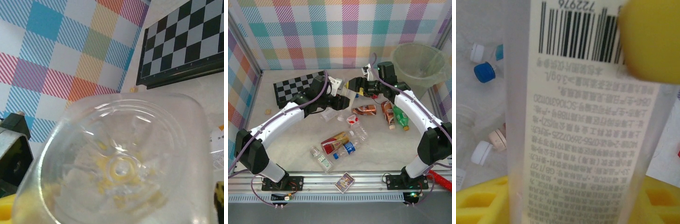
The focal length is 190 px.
I need the distance from the fingertips to the black-and-grey chequered board at (213, 39). Report lengths in mm. Tell me briefly.
Answer: 359 millimeters.
